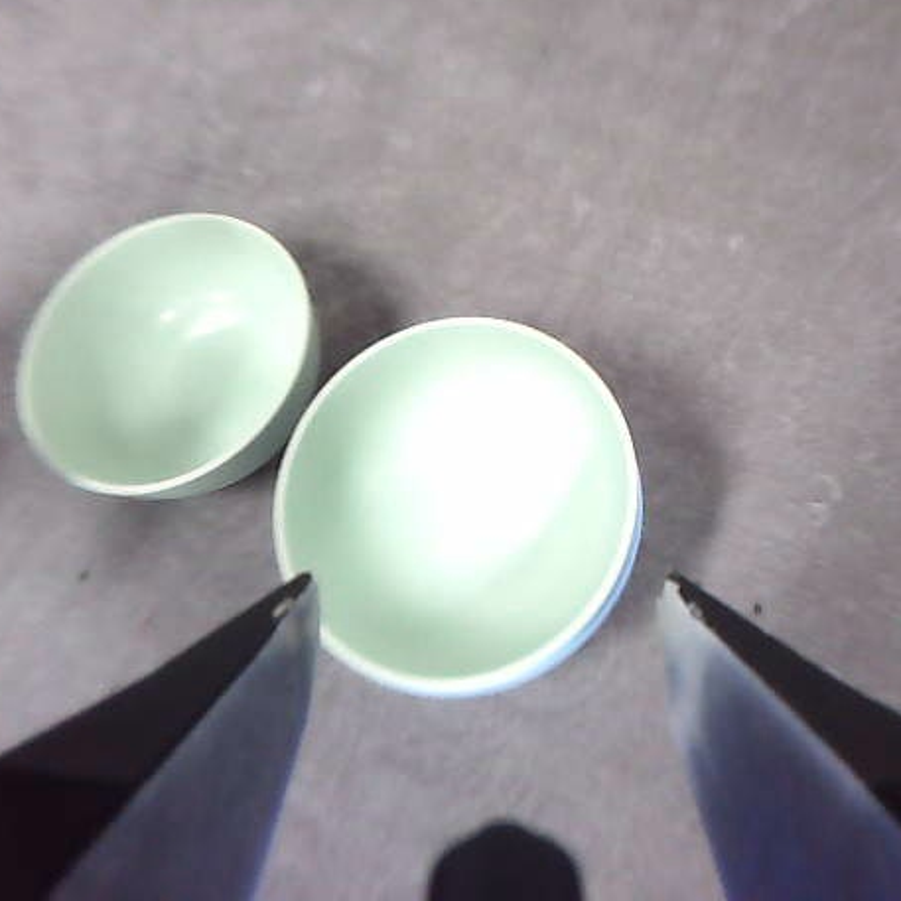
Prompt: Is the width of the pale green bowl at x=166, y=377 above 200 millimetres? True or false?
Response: false

